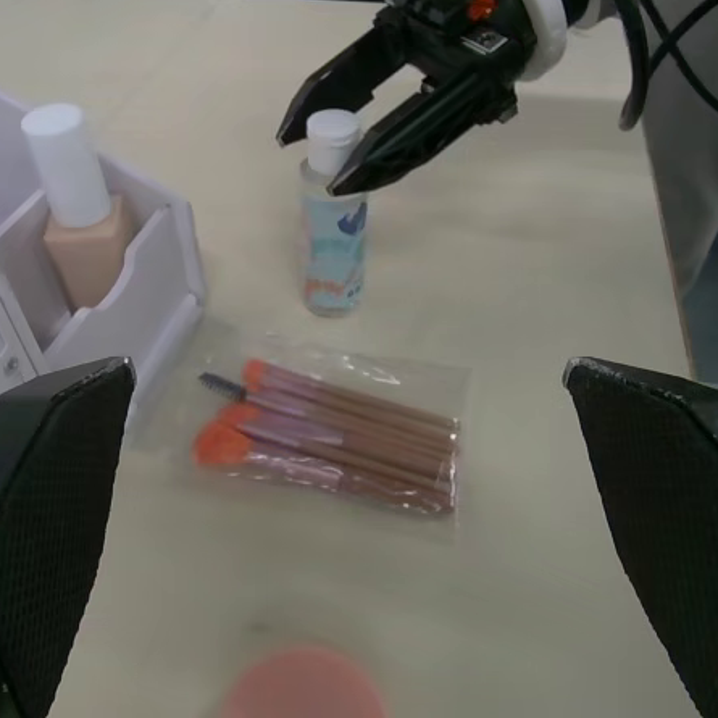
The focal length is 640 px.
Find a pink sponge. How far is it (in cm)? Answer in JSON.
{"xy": [304, 681], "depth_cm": 21.2}
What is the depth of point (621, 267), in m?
0.355
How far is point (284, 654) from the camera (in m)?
0.219
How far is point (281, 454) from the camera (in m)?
0.276
